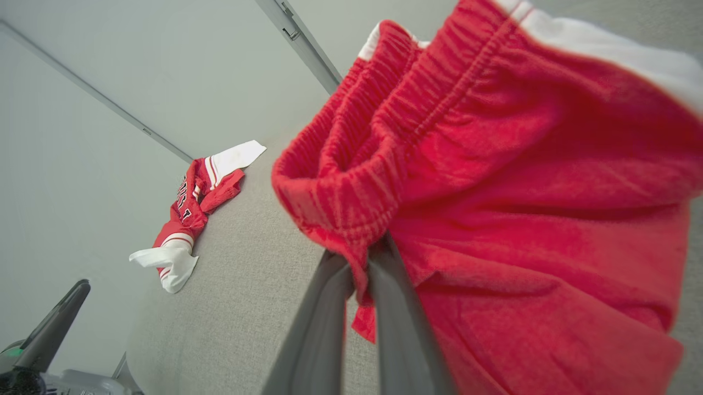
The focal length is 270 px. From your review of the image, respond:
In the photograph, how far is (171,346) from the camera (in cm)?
33.7

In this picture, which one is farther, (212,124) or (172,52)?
(212,124)

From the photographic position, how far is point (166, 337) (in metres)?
0.36

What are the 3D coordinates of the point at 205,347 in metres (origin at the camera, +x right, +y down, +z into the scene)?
(-0.158, 0.163, 0.288)

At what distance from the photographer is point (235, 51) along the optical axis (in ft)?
2.36

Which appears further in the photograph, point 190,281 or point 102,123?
point 102,123

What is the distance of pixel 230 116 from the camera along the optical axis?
0.94 m

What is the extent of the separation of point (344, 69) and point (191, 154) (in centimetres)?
92.3

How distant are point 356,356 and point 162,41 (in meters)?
0.96

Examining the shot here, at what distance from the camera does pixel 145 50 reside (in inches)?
31.23

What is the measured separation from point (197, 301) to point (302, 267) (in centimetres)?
18.5

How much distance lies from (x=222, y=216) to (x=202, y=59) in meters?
0.60

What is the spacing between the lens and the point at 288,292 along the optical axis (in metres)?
0.24

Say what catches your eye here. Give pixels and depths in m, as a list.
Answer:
- garment (494, 191): 0.124 m

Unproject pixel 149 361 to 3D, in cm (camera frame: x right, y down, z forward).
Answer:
(-28.5, 23.2, 36.9)

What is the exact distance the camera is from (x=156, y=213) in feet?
3.96

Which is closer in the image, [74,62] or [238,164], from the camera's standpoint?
[238,164]

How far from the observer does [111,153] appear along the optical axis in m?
1.15
